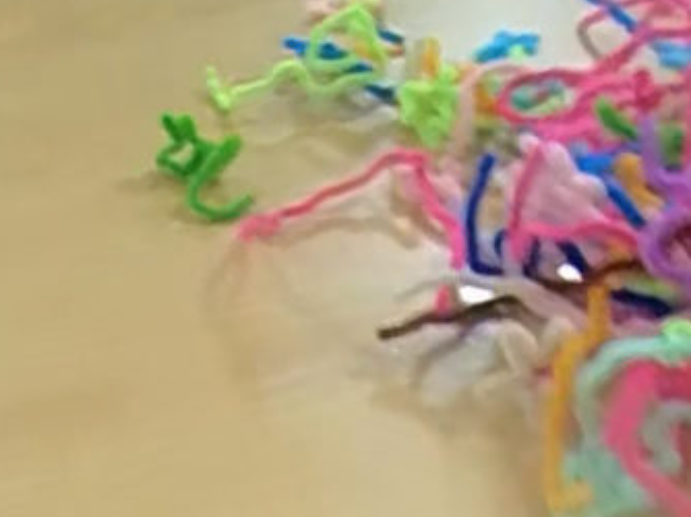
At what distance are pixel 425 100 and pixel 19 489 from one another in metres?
0.305

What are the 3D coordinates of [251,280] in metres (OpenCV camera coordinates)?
(-0.044, 0.010, 0.610)

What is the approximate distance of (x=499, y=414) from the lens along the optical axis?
0.526 m

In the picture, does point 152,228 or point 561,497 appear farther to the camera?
point 152,228

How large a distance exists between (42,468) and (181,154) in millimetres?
215

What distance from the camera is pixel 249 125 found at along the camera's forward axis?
2.405 feet

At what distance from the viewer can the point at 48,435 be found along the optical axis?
53.0 centimetres

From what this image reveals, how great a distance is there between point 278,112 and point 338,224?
11.0 cm

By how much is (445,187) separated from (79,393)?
8.78 inches

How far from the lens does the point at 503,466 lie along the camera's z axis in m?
0.506

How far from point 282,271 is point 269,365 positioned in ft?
0.232

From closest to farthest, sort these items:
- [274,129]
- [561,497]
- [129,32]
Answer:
1. [561,497]
2. [274,129]
3. [129,32]

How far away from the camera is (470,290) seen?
1.964 ft

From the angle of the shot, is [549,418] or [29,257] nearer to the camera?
[549,418]

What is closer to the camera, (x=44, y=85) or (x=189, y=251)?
(x=189, y=251)

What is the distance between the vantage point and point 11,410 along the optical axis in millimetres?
541

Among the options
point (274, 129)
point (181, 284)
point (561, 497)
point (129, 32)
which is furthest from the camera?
point (129, 32)

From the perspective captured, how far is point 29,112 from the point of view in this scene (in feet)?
2.519

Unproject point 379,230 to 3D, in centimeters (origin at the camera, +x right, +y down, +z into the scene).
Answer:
(1.6, -1.4, 65.1)

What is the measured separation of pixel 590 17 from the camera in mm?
801

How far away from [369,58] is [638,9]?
0.156m

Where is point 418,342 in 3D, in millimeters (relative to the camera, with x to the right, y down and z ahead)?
(30, 35, 560)

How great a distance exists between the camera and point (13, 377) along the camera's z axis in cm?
55.7
